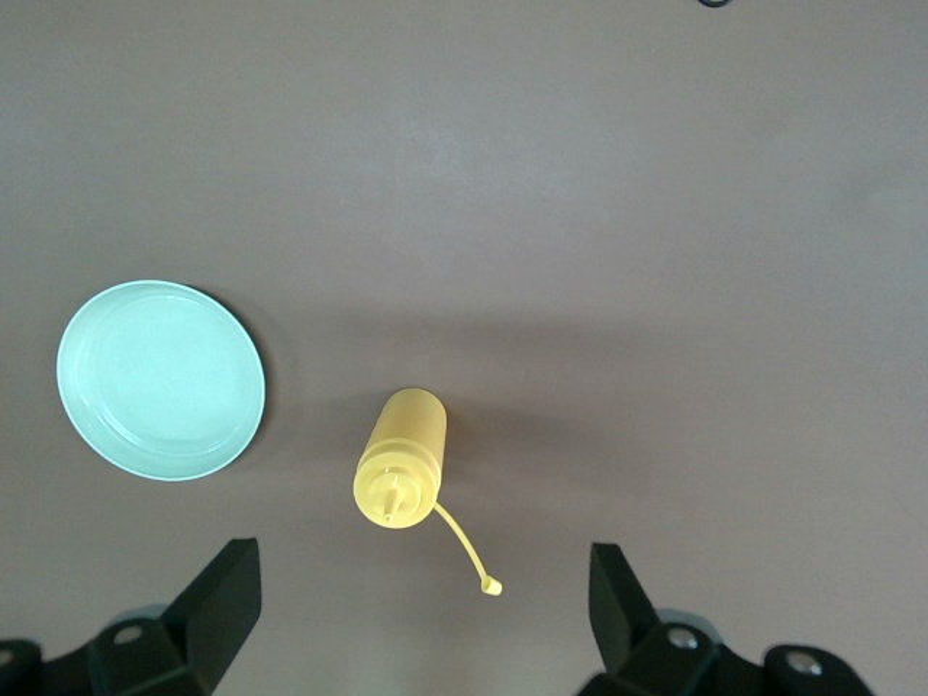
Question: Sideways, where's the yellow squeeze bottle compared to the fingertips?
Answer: left 3.7cm

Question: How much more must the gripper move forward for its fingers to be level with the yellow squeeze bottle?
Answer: approximately 23.0cm

